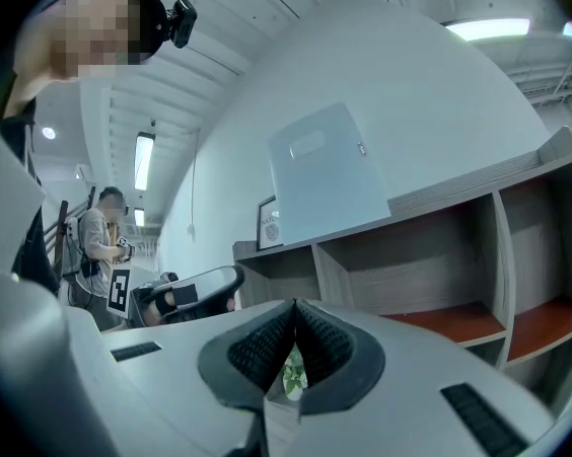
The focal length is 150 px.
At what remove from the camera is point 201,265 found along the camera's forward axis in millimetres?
1121

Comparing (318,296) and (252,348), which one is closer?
(252,348)

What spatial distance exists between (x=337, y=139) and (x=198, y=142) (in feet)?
5.77

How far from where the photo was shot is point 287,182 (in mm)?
374

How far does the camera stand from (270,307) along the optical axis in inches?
3.73

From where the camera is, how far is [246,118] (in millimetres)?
784

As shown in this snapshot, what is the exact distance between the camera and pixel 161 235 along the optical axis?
10.483 feet

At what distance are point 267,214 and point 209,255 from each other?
676 millimetres

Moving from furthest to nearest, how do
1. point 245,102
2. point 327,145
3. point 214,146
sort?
point 214,146 > point 245,102 > point 327,145

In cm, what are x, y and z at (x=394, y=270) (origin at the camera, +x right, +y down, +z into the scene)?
(24.2, 9.5, 29.2)

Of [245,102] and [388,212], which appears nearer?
[388,212]

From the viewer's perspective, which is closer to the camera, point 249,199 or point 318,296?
point 318,296

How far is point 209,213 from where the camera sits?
1024 millimetres

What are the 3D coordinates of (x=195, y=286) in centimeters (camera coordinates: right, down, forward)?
(-9.2, 5.8, 13.9)

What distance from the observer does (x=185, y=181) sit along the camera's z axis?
1.68 meters

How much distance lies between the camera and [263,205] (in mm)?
592

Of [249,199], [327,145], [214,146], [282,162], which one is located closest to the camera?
[327,145]

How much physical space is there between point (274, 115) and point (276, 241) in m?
0.58

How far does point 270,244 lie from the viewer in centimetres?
52.2

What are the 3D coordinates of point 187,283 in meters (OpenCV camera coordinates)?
(-0.102, 0.056, 0.140)

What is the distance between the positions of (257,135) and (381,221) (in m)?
0.73

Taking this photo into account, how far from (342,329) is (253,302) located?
479 mm

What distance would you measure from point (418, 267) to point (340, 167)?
27.6 centimetres
